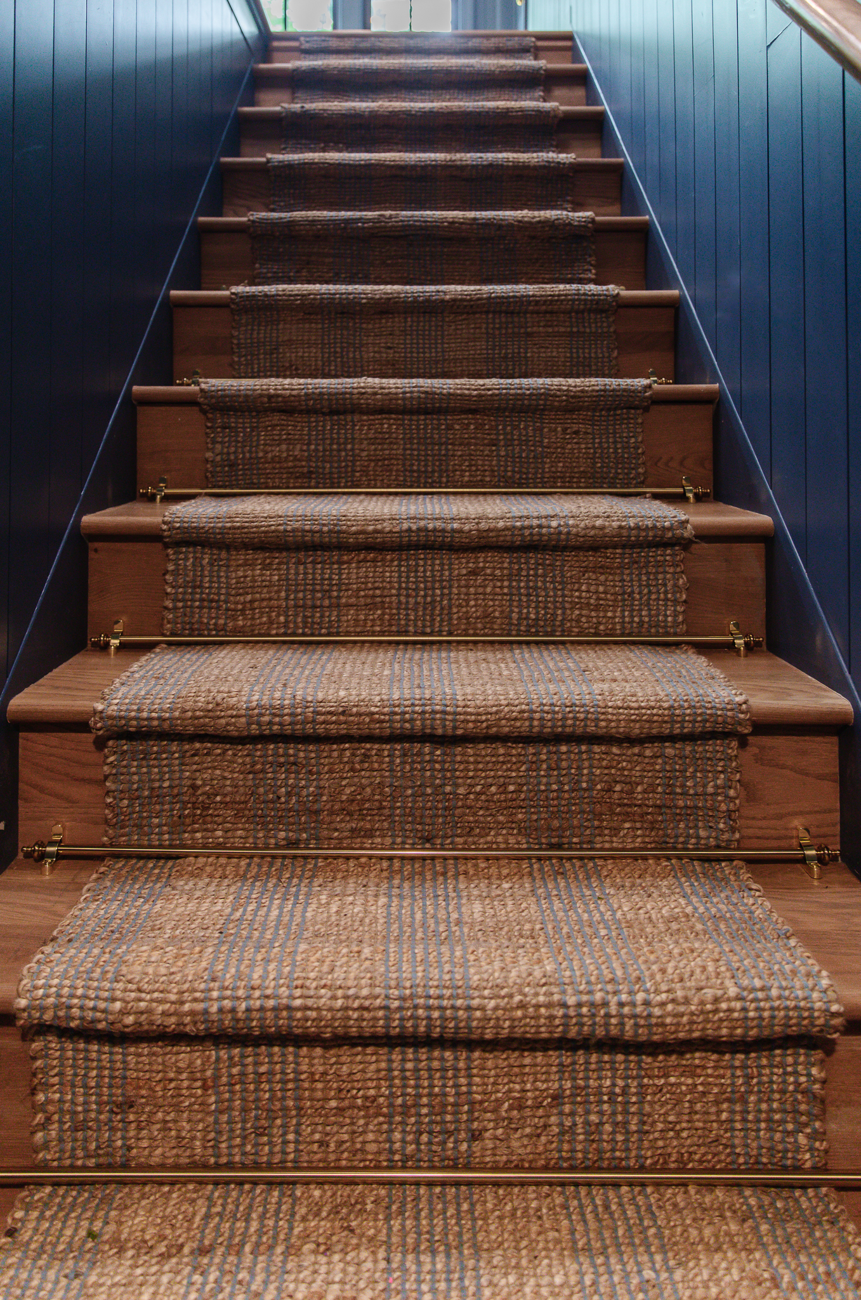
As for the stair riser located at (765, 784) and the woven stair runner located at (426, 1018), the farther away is the stair riser.
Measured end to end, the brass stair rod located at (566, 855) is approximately 0.896 m.
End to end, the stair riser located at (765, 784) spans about 0.916 m.
